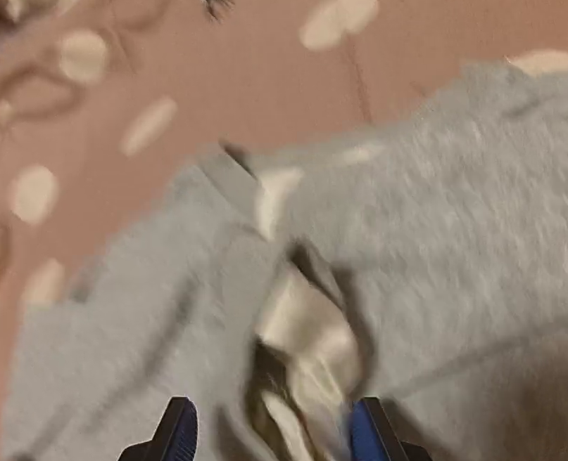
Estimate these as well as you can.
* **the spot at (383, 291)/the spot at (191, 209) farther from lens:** the spot at (191, 209)
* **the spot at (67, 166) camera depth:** 46.2cm
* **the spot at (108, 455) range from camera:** 17.4cm
